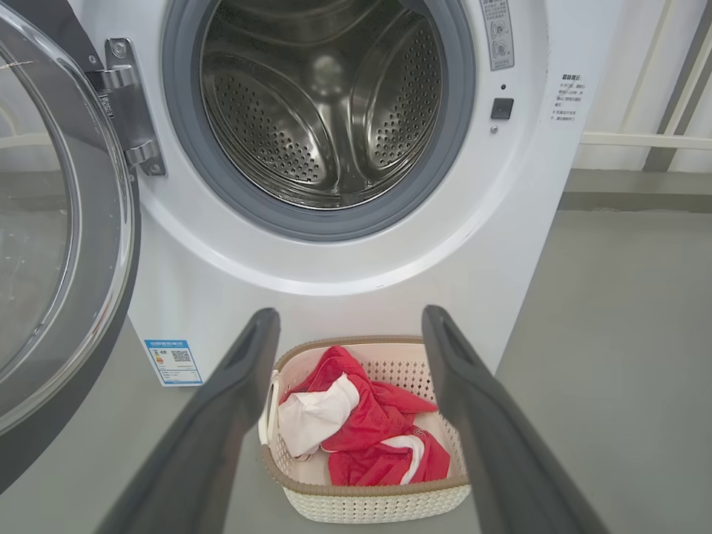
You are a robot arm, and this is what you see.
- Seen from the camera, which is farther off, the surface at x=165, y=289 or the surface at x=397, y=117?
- The surface at x=397, y=117.
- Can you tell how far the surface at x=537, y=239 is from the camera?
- About 0.500 m.
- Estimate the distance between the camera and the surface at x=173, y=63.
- About 0.383 m.
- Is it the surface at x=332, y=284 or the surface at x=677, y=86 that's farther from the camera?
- The surface at x=677, y=86.
